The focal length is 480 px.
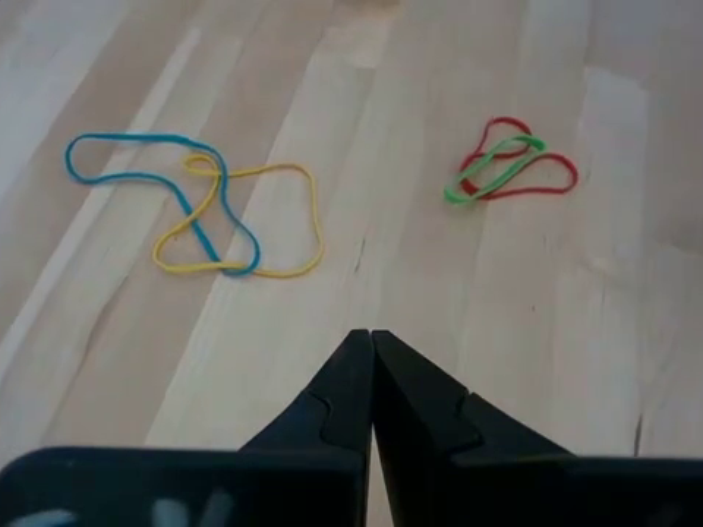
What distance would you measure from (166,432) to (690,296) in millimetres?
303

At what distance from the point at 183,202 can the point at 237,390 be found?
0.117 meters

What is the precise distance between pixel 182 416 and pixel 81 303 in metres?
0.085

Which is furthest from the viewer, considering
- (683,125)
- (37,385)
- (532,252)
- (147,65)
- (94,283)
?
(683,125)

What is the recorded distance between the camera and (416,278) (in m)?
0.276

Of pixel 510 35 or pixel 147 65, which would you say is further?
pixel 510 35

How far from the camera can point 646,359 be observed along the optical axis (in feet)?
0.895

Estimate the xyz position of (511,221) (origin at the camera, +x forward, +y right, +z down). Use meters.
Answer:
(0.299, 0.097, -0.025)

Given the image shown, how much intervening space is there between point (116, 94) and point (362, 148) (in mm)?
169

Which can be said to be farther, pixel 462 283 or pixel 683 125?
pixel 683 125

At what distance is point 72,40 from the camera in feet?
1.048

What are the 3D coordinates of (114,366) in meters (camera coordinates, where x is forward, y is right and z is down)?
(0.237, -0.124, 0.054)

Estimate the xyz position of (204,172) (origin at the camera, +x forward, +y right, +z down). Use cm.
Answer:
(28.7, -9.1, -5.7)

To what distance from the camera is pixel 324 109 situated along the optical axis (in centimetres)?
31.8

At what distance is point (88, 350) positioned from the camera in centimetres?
23.8

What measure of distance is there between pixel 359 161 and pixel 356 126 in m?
0.028

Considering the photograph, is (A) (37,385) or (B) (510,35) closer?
(A) (37,385)

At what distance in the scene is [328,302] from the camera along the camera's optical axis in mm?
265

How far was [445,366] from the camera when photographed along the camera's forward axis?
0.258 metres

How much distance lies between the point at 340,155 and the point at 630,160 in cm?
19.2

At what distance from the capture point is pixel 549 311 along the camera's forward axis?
278 millimetres

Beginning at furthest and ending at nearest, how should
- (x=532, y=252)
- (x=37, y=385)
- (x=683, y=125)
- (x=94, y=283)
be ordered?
(x=683, y=125), (x=532, y=252), (x=94, y=283), (x=37, y=385)

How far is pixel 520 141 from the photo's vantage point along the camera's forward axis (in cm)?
32.2
